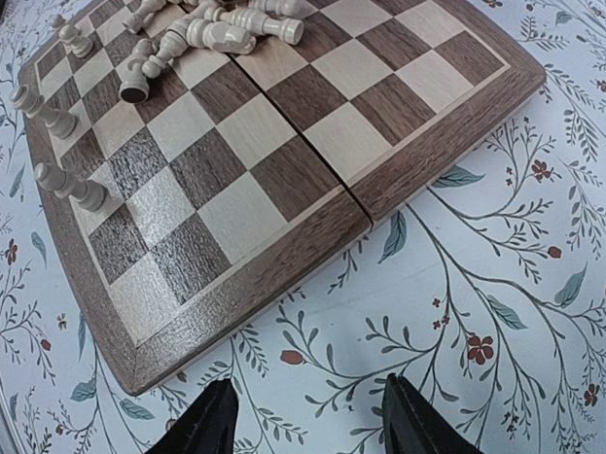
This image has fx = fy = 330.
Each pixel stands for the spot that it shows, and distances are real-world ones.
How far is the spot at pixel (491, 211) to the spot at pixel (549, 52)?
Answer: Approximately 14.1 centimeters.
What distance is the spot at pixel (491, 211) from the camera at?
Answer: Approximately 15.4 centimeters.
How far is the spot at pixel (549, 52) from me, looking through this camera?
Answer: Approximately 17.0 centimeters.
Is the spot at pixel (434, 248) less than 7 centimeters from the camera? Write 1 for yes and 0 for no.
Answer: 0
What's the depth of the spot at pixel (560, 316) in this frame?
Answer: Approximately 13.8 centimeters.
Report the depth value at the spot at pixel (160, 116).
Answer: Approximately 15.8 centimeters.
